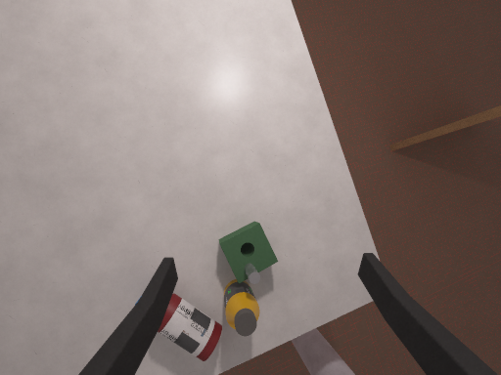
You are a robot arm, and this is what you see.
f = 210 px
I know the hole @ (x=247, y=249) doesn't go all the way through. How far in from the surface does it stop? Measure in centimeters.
Roughly 4.0 centimeters

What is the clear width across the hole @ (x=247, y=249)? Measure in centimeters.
Roughly 2.3 centimeters

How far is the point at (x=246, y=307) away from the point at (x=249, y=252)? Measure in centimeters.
Roughly 9.2 centimeters

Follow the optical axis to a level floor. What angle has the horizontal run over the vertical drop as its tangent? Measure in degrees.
Roughly 11°

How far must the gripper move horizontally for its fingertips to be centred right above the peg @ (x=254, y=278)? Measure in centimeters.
Roughly 7.0 centimeters

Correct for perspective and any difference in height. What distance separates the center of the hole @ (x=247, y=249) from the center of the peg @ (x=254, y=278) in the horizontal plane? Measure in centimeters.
Roughly 3.0 centimeters

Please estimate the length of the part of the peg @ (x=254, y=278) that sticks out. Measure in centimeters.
Roughly 4.9 centimeters

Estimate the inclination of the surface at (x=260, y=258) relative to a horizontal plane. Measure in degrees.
Roughly 0°

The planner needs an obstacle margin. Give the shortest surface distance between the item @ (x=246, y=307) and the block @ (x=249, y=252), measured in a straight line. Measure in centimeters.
Roughly 0.8 centimeters

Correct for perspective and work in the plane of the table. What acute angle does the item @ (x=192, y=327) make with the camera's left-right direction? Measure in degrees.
Roughly 36°

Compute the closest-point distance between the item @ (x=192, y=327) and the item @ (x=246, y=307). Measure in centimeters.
Roughly 2.5 centimeters

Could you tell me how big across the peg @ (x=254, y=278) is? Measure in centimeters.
Roughly 1.7 centimeters

